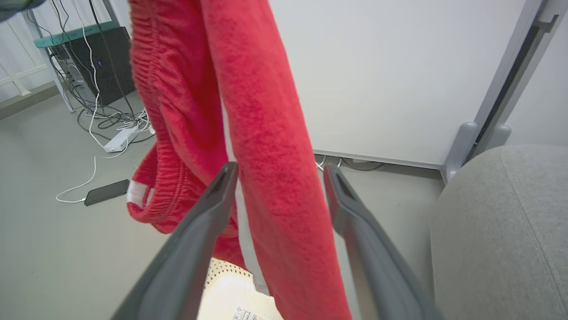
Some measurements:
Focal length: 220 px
Depth of the cloth near 262,110 from the viewer? In cm, please. Answer in JSON.
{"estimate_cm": 9}
What's the depth to the dark phone near 107,191? In cm, please. Answer in JSON.
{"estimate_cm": 84}
Camera distance of pixel 426,104? In cm, please. Answer in JSON.
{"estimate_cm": 57}
Let me know the depth of pixel 41,223. In cm, please. Answer in JSON.
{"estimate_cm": 75}
Range to pixel 344,126? In cm, please. Answer in JSON.
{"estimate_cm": 70}
